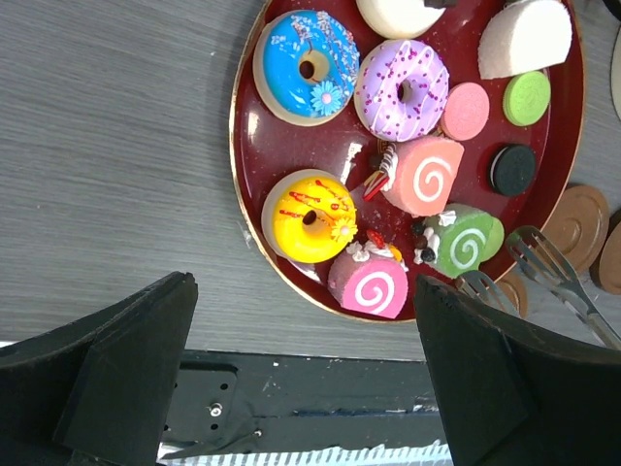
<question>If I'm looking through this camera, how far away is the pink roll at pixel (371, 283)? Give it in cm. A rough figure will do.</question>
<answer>29 cm.</answer>
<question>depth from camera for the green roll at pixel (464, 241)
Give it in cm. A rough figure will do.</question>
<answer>31 cm.</answer>
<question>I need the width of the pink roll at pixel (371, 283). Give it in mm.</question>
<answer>63 mm.</answer>
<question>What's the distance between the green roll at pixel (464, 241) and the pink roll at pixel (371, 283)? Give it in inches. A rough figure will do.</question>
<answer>3 in.</answer>
